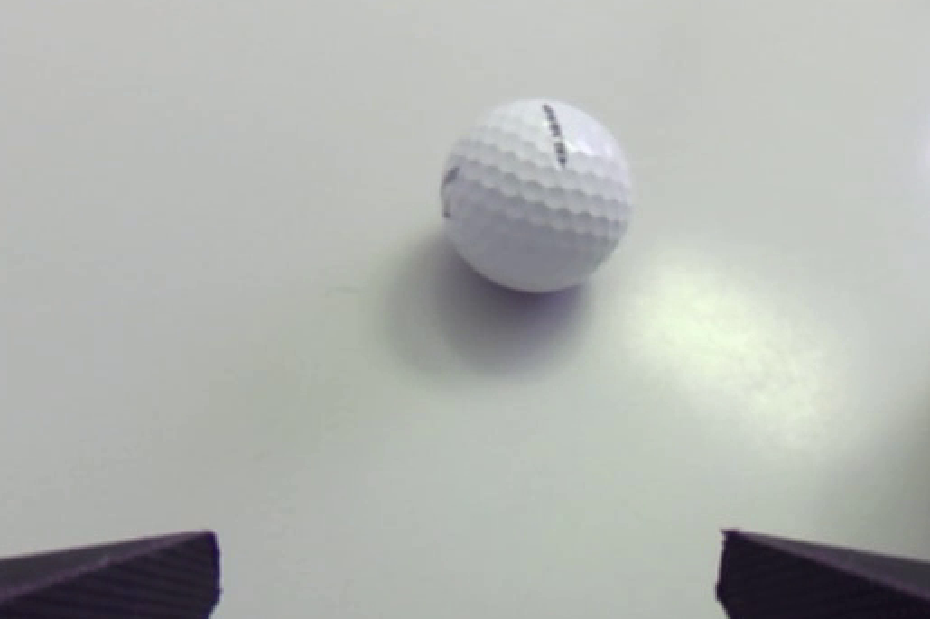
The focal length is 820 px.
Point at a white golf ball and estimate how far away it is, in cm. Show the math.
Pixel: (535, 179)
Edge pixels: (469, 262), (604, 127)
Apparent size = √((604 − 469)² + (262 − 127)²) = 191 px
Physical size ≈ 4.1 cm
Distance = focal length × physical size / apparent size = 820 × 4.1 / 191 = 17.6 cm
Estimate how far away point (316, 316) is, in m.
0.190
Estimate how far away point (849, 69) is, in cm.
25.2
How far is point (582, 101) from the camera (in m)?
0.232
